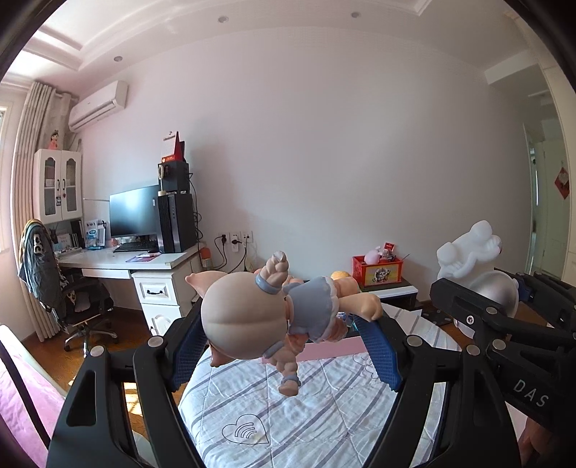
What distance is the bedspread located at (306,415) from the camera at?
About 255 mm
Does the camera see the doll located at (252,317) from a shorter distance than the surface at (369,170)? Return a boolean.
True
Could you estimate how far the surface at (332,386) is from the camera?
About 316 mm
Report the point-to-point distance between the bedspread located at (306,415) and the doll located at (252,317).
About 306 mm
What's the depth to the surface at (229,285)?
About 83 mm
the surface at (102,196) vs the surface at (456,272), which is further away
The surface at (102,196)
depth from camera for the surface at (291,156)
About 1518 mm
